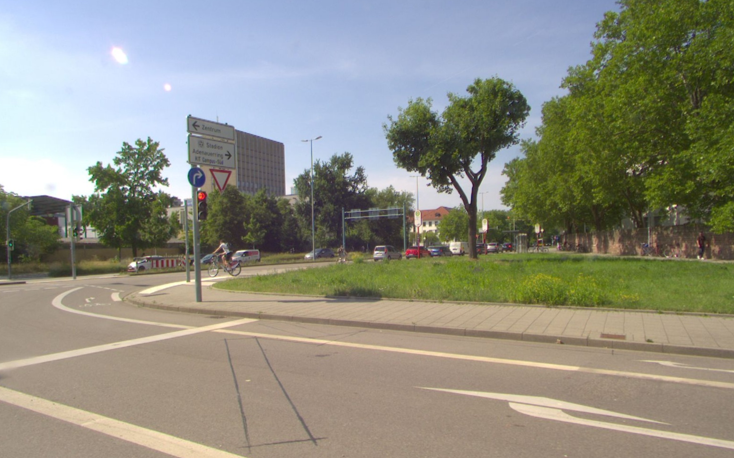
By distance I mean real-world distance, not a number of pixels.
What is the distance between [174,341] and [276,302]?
480 cm

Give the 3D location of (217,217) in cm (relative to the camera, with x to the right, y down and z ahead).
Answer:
(-2262, -168, 6900)

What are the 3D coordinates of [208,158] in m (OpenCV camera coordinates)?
(-4.69, -2.00, 13.55)

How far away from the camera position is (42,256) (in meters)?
53.5

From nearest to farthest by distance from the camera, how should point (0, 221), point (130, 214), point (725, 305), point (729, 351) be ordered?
point (729, 351) < point (725, 305) < point (0, 221) < point (130, 214)

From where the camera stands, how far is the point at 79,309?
41.3 ft

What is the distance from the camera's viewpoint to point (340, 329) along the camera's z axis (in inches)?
366

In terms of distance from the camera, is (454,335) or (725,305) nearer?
(454,335)

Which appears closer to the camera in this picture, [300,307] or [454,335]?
[454,335]

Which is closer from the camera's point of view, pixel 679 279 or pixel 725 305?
pixel 725 305

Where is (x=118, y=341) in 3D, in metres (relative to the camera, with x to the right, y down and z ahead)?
(-4.43, 1.94, 7.92)

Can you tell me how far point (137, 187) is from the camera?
189 ft

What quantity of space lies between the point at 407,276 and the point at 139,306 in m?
8.67

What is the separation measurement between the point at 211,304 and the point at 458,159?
59.0ft

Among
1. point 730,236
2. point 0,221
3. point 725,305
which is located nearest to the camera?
point 725,305

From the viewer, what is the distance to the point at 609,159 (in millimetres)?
37548

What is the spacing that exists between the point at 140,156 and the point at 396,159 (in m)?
41.3

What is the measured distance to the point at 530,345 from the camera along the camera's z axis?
7.85 meters

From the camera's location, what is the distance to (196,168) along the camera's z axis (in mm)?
13402

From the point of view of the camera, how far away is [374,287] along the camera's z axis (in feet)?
47.0

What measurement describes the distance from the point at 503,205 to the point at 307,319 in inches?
2394

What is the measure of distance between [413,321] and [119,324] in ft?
21.4

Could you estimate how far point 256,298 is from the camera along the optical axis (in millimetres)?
13601
